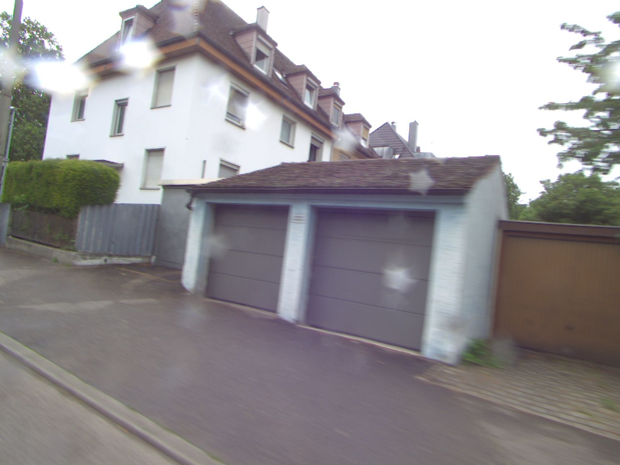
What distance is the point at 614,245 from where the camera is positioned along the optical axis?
701 centimetres

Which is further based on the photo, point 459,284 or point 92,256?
point 92,256

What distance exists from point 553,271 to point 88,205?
10.7 meters

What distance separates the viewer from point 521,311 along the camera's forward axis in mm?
7735

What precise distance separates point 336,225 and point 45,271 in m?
6.54

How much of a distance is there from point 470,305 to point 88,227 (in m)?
8.97

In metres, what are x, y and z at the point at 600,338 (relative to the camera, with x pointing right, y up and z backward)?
(5.54, -1.95, -6.97)

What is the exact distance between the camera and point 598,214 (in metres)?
15.1

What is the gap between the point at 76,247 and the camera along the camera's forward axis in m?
9.58

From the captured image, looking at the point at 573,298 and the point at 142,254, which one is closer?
the point at 573,298

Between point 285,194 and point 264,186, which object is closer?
point 285,194

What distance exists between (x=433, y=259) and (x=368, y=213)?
137 cm

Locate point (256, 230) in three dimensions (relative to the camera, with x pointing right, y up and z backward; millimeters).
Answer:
(-1112, 44, -8111)

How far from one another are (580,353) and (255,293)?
6486mm

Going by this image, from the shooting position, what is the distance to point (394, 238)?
639 centimetres

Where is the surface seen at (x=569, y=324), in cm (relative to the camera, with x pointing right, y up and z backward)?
(514, -175, -725)

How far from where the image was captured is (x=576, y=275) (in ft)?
23.9

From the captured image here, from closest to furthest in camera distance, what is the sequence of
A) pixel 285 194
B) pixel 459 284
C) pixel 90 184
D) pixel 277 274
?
1. pixel 459 284
2. pixel 285 194
3. pixel 277 274
4. pixel 90 184

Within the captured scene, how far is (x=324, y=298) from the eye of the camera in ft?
22.9

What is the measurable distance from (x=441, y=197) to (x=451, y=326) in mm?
1847

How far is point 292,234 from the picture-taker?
7218 mm

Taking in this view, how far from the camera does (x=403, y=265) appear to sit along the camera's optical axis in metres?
6.25

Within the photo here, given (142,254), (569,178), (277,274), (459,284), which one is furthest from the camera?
(569,178)
